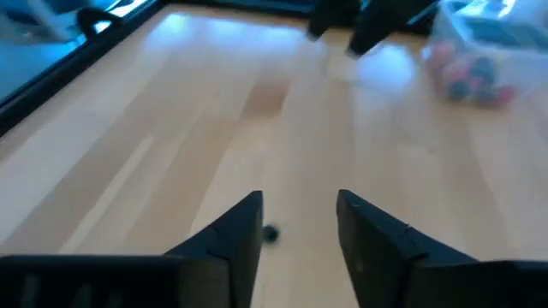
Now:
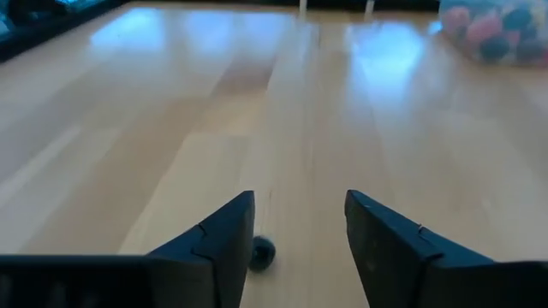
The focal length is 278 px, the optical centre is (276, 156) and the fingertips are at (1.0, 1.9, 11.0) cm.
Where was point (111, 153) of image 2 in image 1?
[176, 161]
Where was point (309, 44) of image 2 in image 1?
[316, 66]
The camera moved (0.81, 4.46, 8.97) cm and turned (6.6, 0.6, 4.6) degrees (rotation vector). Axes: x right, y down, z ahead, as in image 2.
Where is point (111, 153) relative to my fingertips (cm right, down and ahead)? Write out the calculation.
Match in image 1: (176, 161)
Lens distortion: small
Without the rotation = (176, 161) rotated by (-6.6, -0.6, -4.6) degrees = (174, 202)
Shift in x = 174 - 111 = 63 px
Pixels from centre = 174 - 276 = -102 px
Depth = (focal length * move right - pixels from centre * move ahead) / shift = (278 * 0.81 - (-102) * 8.97) / 63 = (225.18 - (-914.94)) / 63 = 1140.12 / 63 = 18.1 cm
Right of the camera = (x - centre x) * depth / focal length = (111 - 276) * 18.1 / 278 = -10.7 cm
Down from the camera = (y - centre y) * depth / focal length = (153 - 156) * 18.1 / 278 = -0.2 cm
From the fingertips = (right, down, depth) - fingertips = (-10.7, -0.2, 18.1) - (1.0, 1.9, 11.0) = (-11.7, -2.1, 7.1) cm
Between the fingers? no
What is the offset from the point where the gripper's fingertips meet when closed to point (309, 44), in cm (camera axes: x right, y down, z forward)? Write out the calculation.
Match in image 1: (316, 66)
Lens distortion: small
Without the rotation = (316, 66) rotated by (-6.6, -0.6, -4.6) degrees = (306, 98)
Shift in y = 98 - 44 = 54 px
Pixels from centre = 98 - 156 = -58 px
Depth = (focal length * move down - pixels from centre * move ahead) / shift = (278 * 4.46 - (-58) * 8.97) / 54 = (1239.88 - (-520.26)) / 54 = 1760.14 / 54 = 32.6 cm
Right of the camera = (x - centre x) * depth / focal length = (309 - 276) * 32.6 / 278 = 3.9 cm
Down from the camera = (y - centre y) * depth / focal length = (44 - 156) * 32.6 / 278 = -13.1 cm
From the fingertips = (right, down, depth) - fingertips = (3.9, -13.1, 32.6) - (1.0, 1.9, 11.0) = (2.9, -15.0, 21.6) cm
Between the fingers? no
